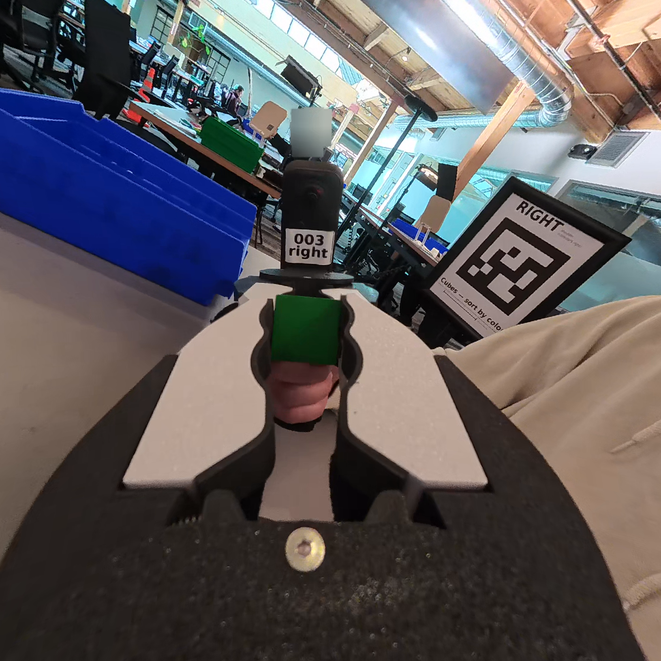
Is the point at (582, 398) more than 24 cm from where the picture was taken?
yep
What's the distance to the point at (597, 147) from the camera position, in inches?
around 159 in
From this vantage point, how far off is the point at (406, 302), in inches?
around 123 in
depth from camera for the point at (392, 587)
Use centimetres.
around 5 cm
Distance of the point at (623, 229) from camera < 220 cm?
nope
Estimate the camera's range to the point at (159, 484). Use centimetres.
around 6 cm
